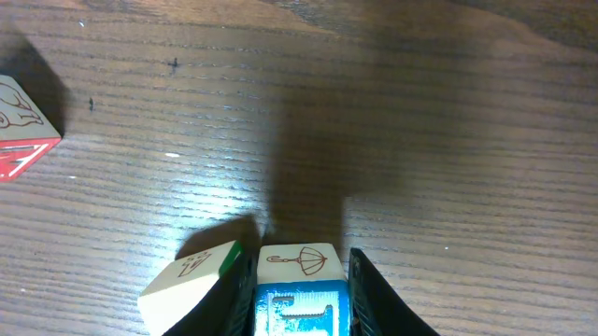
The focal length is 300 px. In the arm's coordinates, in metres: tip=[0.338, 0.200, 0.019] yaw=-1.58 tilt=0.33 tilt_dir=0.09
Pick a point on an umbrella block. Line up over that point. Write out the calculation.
Umbrella block: at (297, 264)
Spot straight below the gripper: (295, 277)
Error right in the picture: about 0.000 m
Error up in the picture: about 0.002 m
Picture right, in the arm's axes = (cos(yaw), sin(yaw)) = (cos(-1.58), sin(-1.58)) = (-0.009, -1.000)
Picture up, in the arm's axes = (-sin(yaw), cos(yaw)) = (1.000, -0.009)
Move = error right * picture right + error up * picture up = 0.000 * (-0.009, -1.000) + 0.002 * (1.000, -0.009) = (0.002, 0.000) m
Target = tip + move = (0.338, 0.200) + (0.002, 0.000) = (0.340, 0.200) m
Distance to move = sqrt(0.002^2 + 0.000^2) = 0.002 m
Lined up before moving (within 0.02 m)? 0.002 < 0.02, so yes
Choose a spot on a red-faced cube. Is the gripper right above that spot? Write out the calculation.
Red-faced cube: at (21, 130)
Spot straight below the gripper: (295, 277)
Error right in the picture: about -0.097 m
Error up in the picture: about 0.046 m
Picture right, in the arm's axes = (cos(yaw), sin(yaw)) = (cos(-1.58), sin(-1.58)) = (-0.009, -1.000)
Picture up, in the arm's axes = (-sin(yaw), cos(yaw)) = (1.000, -0.009)
Move = error right * picture right + error up * picture up = -0.097 * (-0.009, -1.000) + 0.046 * (1.000, -0.009) = (0.047, 0.097) m
Target = tip + move = (0.338, 0.200) + (0.047, 0.097) = (0.385, 0.297) m
Distance to move = sqrt(0.047^2 + 0.097^2) = 0.108 m
Lined up (within 0.02 m)? 0.108 >= 0.02, so no
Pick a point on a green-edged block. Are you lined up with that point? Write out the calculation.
Green-edged block: at (192, 278)
Spot straight below the gripper: (295, 277)
Error right in the picture: about -0.037 m
Error up in the picture: about -0.005 m
Picture right, in the arm's axes = (cos(yaw), sin(yaw)) = (cos(-1.58), sin(-1.58)) = (-0.009, -1.000)
Picture up, in the arm's axes = (-sin(yaw), cos(yaw)) = (1.000, -0.009)
Move = error right * picture right + error up * picture up = -0.037 * (-0.009, -1.000) + (-0.005) * (1.000, -0.009) = (-0.005, 0.037) m
Target = tip + move = (0.338, 0.200) + (-0.005, 0.037) = (0.333, 0.237) m
Distance to move = sqrt((-0.005)^2 + 0.037^2) = 0.037 m
Lined up (within 0.02 m)? 0.037 >= 0.02, so no
